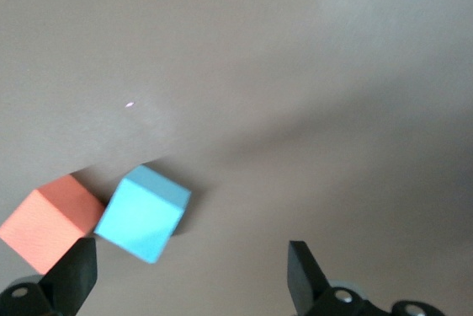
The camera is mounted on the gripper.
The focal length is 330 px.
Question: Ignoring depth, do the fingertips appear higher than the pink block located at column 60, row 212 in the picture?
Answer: No.

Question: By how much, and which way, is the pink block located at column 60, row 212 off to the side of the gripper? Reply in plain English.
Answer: The sideways correction needed to align the end effector with the pink block located at column 60, row 212 is 12.9 centimetres to the left.

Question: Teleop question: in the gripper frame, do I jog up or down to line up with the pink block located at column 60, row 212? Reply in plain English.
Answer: In the gripper frame, the vertical direction toward the pink block located at column 60, row 212 is down.

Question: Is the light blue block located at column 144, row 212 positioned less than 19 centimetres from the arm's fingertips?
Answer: yes

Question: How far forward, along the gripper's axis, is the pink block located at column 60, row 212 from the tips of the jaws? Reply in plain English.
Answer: Only counting the approach direction, the pink block located at column 60, row 212 is forward of the fingertip plane by 12.9 centimetres.

